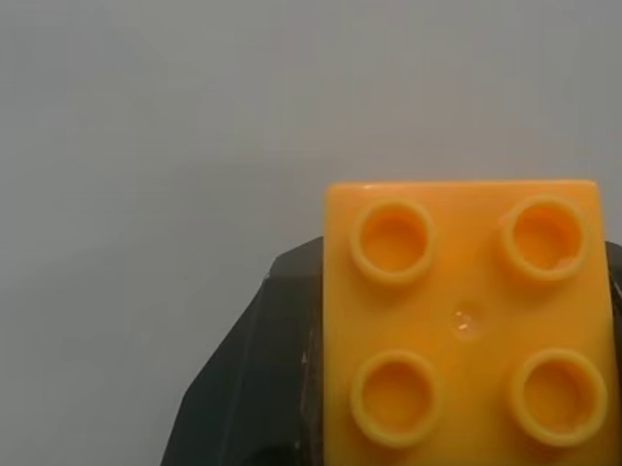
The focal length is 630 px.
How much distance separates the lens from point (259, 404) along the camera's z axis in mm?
63

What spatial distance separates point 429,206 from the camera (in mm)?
74

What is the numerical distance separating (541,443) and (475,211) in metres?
0.027

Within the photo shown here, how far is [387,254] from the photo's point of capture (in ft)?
0.244

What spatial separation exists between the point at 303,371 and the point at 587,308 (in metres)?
0.033

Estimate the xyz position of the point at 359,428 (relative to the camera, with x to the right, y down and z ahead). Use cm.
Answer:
(0.6, 2.2, 7.1)

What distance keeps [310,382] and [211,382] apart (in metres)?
0.010

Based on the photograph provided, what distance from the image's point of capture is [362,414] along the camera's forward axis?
0.068 metres

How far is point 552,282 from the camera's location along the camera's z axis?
69mm

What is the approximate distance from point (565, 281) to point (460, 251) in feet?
0.041

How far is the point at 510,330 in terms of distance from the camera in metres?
0.070

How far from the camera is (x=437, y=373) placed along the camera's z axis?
2.70 inches

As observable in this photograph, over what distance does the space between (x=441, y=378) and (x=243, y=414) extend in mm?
23

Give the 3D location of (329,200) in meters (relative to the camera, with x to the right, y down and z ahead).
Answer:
(0.002, -0.004, 0.078)

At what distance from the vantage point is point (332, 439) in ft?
0.236

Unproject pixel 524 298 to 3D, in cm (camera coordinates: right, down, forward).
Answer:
(2.5, 0.8, 7.0)

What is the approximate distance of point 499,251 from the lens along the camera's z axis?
72mm
